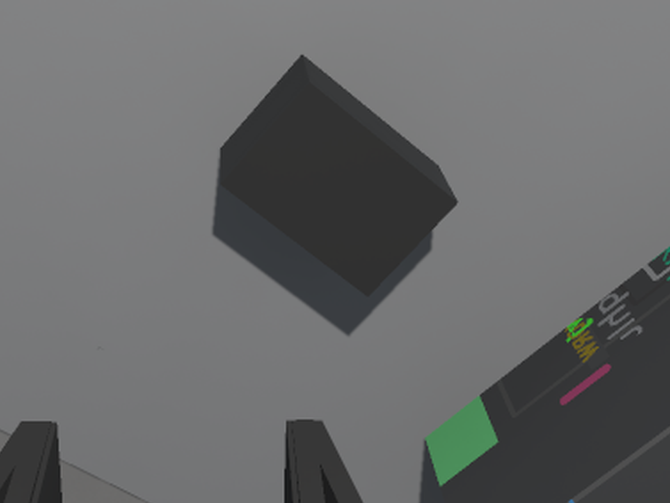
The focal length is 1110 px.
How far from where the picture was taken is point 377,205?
25.1cm

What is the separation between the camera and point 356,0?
0.839 feet

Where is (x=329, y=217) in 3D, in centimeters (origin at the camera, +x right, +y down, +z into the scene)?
(-0.1, -0.8, 25.2)

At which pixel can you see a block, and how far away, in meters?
(335, 176), 0.248 meters

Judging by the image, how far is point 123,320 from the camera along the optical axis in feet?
0.93

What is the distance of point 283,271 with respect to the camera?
0.28m

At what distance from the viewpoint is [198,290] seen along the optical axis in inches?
11.15

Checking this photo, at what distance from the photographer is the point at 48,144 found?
0.26 metres

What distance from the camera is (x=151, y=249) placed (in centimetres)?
27.7

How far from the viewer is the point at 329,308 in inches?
11.37
